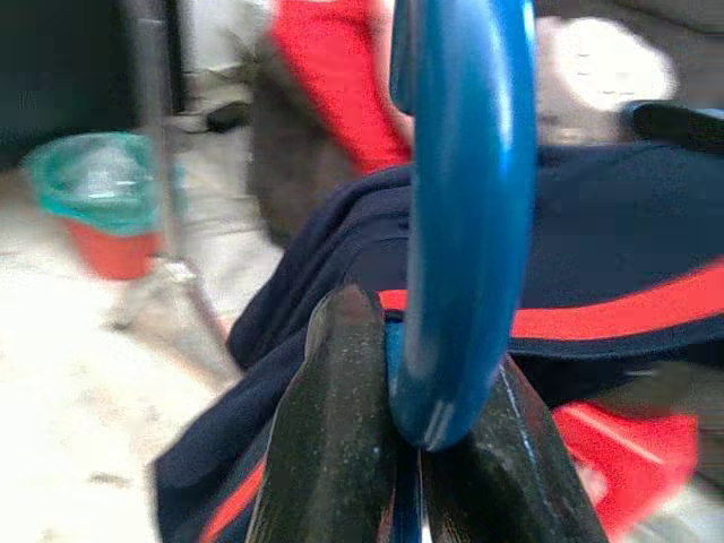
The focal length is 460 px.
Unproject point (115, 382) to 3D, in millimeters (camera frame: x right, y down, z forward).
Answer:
(-452, 202, 827)

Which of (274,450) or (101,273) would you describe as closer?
(274,450)

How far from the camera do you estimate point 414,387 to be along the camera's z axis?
5.5 cm

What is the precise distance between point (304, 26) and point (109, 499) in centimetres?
82.3

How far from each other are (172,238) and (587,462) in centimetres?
63.4

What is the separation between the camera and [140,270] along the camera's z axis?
971 mm

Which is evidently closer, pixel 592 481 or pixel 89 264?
pixel 592 481

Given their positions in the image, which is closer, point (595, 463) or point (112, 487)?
point (595, 463)

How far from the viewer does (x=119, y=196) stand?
2.819 ft

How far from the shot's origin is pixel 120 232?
2.782ft

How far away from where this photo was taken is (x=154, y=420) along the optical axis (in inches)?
31.41

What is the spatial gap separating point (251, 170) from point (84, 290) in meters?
0.431

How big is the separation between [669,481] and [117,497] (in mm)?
764

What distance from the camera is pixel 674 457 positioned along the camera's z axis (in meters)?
0.519

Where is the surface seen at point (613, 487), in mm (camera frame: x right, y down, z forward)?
(309, 267, 563)

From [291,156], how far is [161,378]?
0.506 meters

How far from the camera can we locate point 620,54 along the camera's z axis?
928 mm

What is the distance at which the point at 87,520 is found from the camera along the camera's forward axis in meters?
0.678

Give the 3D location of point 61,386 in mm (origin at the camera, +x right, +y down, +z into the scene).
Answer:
(-533, 201, 801)

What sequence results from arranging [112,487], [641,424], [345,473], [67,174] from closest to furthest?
[345,473], [641,424], [112,487], [67,174]

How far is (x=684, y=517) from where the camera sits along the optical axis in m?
0.897

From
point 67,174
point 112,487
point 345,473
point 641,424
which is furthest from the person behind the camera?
point 67,174

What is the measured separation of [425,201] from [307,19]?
0.838 metres
